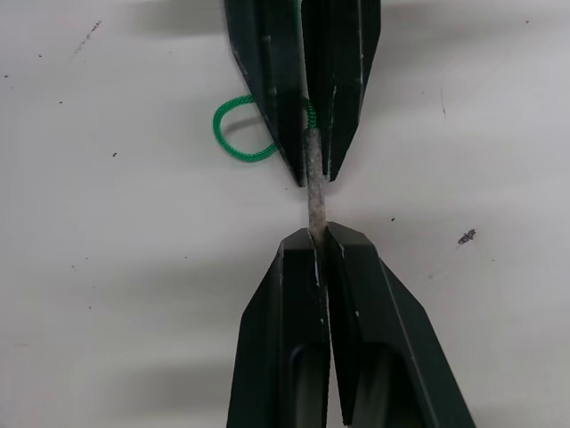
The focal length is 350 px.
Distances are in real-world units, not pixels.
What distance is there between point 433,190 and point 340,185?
3.2 cm

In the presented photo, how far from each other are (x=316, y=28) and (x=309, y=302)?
0.212 feet

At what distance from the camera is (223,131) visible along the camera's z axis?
116 mm

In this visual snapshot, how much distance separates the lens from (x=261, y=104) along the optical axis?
0.269 ft

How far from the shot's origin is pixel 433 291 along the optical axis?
0.363 feet

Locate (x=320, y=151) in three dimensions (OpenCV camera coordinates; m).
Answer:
(0.010, -0.016, 0.095)

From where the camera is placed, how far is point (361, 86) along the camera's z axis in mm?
85

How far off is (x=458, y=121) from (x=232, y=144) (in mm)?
79

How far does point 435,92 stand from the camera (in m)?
0.12

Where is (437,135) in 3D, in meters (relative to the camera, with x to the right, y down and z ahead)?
(0.053, -0.027, 0.120)

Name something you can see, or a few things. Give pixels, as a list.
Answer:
- lace [315, 191]

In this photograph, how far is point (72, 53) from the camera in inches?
4.86

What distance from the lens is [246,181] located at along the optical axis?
11.3 centimetres

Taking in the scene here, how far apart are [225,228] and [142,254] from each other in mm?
27

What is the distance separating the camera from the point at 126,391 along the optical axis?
101 mm
